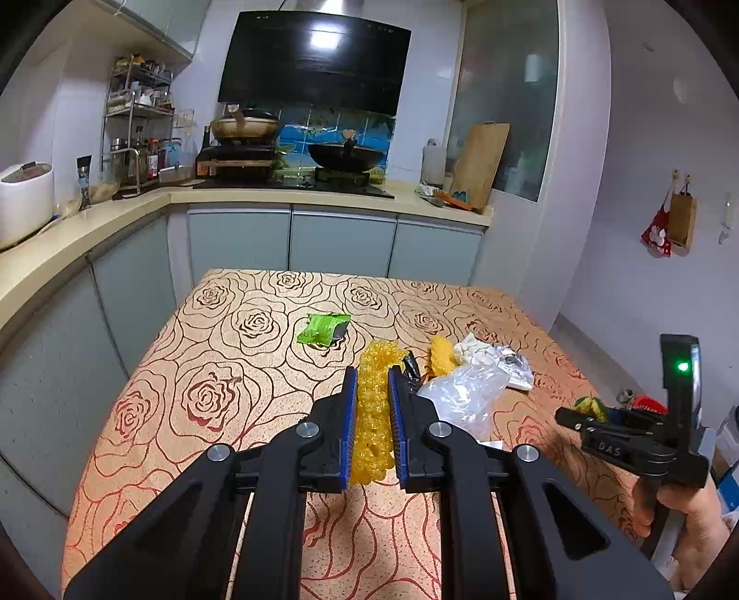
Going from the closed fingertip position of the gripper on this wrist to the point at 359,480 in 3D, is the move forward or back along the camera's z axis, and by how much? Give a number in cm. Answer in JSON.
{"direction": "back", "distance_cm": 3.8}

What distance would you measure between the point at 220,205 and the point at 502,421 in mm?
935

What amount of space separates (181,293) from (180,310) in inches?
26.31

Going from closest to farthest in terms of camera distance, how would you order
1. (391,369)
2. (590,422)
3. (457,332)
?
(391,369), (590,422), (457,332)

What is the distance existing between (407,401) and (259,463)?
0.051 m

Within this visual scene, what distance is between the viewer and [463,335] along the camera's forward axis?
0.436 m

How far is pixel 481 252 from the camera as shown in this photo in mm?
1087

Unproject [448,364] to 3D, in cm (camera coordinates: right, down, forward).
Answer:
(9.3, 6.9, 32.3)

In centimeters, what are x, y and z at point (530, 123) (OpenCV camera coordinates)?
(57.8, -66.0, 74.2)

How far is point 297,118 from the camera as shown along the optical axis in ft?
3.732

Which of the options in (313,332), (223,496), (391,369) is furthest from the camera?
(313,332)

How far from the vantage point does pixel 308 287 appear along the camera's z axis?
0.500 metres

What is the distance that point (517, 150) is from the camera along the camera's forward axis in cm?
84.9

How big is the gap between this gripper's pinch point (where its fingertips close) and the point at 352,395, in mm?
36

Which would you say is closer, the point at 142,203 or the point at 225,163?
the point at 142,203

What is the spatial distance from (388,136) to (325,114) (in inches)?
13.51

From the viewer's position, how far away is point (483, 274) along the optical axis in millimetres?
1087

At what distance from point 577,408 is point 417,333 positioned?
25.8 cm

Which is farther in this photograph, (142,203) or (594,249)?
(594,249)

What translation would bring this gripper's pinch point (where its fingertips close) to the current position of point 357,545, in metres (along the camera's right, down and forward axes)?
(-0.009, 0.141, 0.024)

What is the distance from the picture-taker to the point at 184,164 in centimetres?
97.0

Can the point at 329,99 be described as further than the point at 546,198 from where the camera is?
Yes

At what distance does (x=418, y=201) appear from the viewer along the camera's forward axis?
1.071m

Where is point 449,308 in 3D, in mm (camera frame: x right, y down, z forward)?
(147, 2, 512)

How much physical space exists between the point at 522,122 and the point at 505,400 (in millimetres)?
1020

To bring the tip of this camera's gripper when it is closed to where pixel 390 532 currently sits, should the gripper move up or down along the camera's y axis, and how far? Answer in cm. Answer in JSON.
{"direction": "down", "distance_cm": 13.8}

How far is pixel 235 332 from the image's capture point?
0.353 m
